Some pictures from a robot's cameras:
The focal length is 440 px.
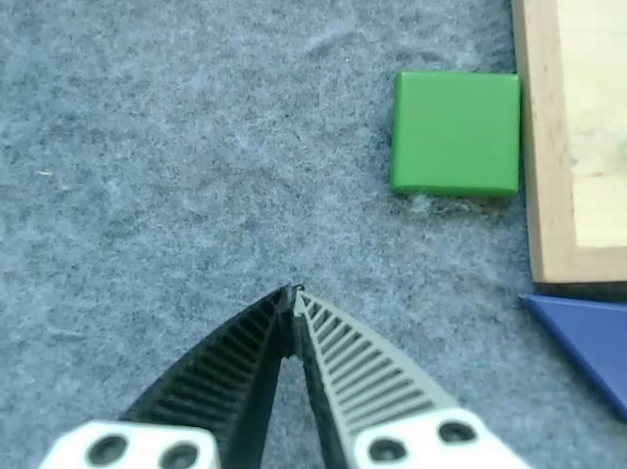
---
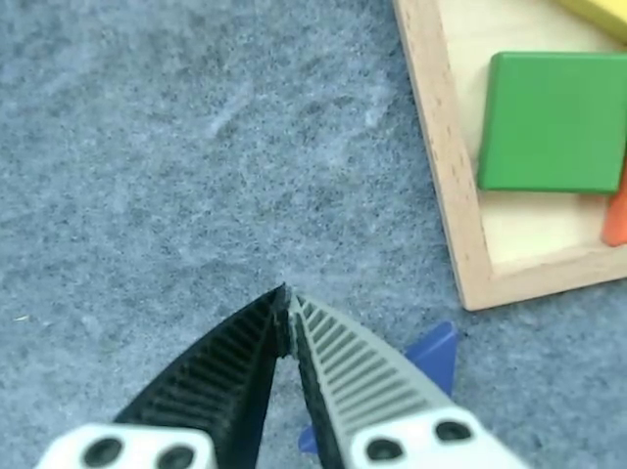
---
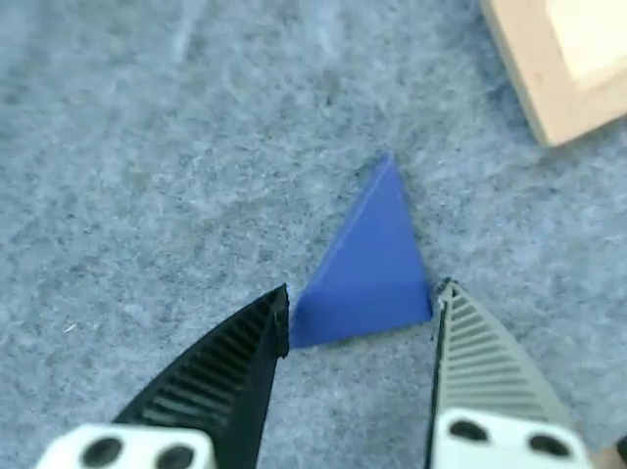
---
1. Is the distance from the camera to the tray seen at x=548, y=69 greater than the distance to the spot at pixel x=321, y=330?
No
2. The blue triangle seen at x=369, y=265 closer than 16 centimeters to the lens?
Yes
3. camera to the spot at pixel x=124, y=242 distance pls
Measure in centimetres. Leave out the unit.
13
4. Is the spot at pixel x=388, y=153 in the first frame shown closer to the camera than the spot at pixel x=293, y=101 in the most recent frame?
No
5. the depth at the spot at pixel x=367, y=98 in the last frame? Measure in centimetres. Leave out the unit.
11
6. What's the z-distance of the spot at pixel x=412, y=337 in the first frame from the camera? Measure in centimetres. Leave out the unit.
13
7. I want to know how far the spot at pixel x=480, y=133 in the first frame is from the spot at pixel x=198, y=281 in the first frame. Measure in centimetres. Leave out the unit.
9
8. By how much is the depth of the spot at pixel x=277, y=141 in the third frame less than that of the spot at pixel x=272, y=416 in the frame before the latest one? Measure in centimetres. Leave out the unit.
4
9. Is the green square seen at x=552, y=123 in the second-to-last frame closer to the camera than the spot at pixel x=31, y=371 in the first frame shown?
Yes
